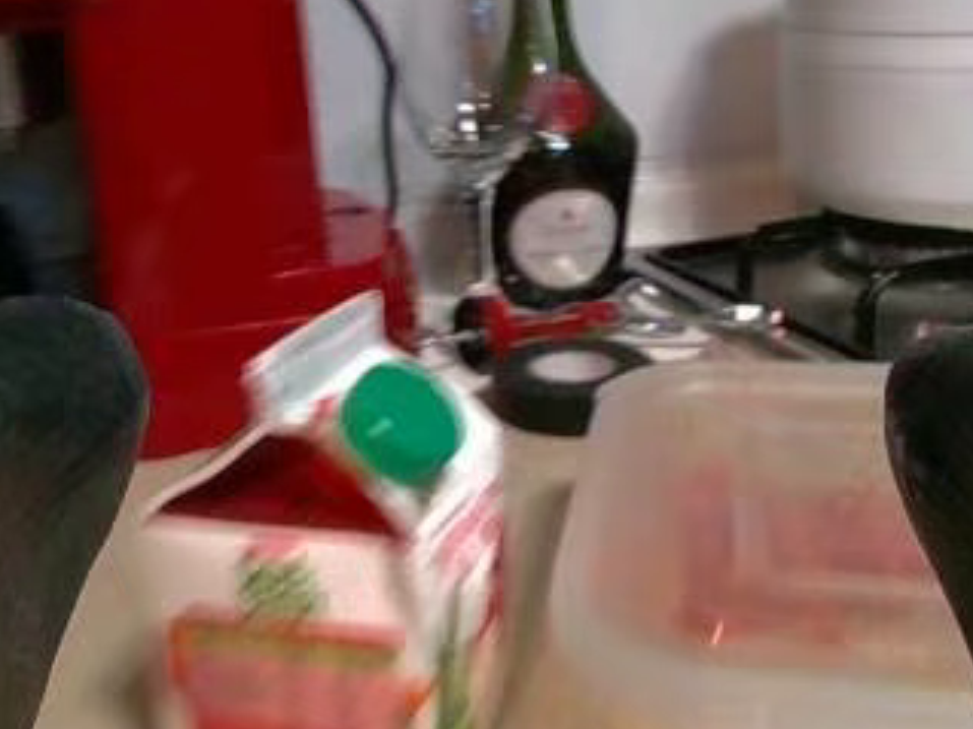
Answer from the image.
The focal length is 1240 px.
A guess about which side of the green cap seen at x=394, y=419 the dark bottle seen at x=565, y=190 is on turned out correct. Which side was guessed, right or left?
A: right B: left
A

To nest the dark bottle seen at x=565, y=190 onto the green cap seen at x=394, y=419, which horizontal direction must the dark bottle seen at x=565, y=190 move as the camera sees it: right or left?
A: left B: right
A

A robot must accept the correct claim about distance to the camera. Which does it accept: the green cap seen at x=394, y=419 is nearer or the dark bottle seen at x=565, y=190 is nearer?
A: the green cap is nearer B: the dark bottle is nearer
A

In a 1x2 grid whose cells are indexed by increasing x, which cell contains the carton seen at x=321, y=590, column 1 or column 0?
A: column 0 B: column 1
A

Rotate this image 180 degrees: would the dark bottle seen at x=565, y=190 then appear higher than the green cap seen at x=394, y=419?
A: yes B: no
B

